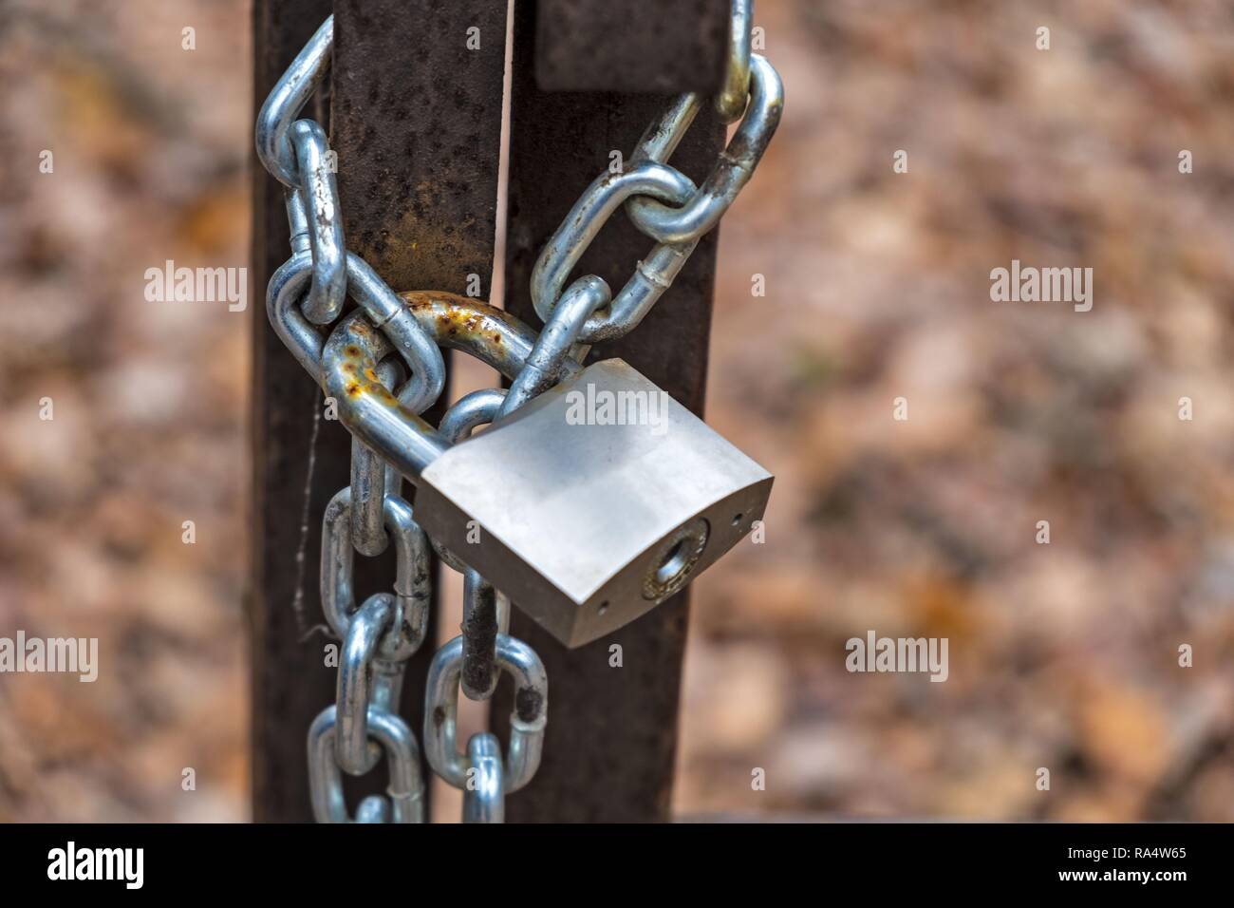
how far the padlock shackle at (381, 401) from the point at (738, 164)
Give it in m. No need to be exact. Reply in plain English. My estimate is 0.07 m.
Based on this photo, what's the distance between the padlock at (563, 488) and the point at (427, 209)? Give it in m. No need to be exact. Reply in plain English. About 0.06 m, straight-line.
Camera distance of the point at (554, 131)? Give it in m. No need to be exact. Reply in plain English. About 0.38 m.
